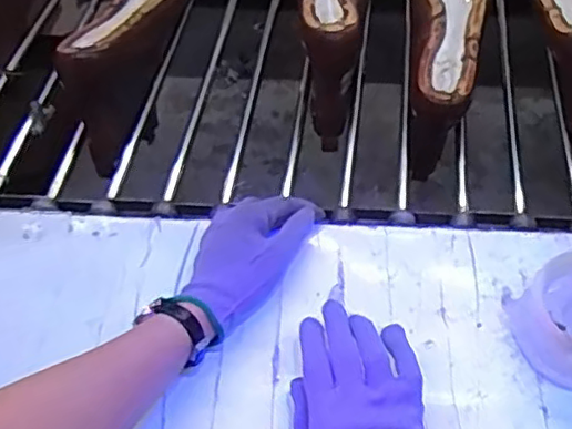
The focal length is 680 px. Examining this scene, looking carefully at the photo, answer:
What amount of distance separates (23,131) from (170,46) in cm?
18.8

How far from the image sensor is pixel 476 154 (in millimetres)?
934

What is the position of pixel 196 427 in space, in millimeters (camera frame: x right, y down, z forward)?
(-61, 151, 520)

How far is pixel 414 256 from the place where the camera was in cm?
59.0

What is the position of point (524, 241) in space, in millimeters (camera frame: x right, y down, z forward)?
(214, 23, 592)

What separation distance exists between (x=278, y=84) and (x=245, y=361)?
56.1 cm

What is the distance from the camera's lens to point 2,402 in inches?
16.44

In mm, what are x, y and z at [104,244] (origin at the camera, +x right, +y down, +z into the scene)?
(-155, 23, 624)

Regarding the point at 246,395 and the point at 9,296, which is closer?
the point at 246,395

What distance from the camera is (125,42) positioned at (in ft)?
2.554

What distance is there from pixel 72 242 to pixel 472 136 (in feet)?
1.860

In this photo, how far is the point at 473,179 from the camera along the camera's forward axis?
0.905m

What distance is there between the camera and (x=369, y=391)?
0.460 m

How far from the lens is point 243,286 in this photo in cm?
53.4

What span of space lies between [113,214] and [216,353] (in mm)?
187

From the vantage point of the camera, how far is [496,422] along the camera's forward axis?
50.3 centimetres

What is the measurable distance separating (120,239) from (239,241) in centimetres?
13.0

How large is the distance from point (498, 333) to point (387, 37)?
56.6 cm

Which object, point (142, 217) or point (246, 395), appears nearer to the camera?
point (246, 395)

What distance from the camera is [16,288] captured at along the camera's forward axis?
1.973 ft
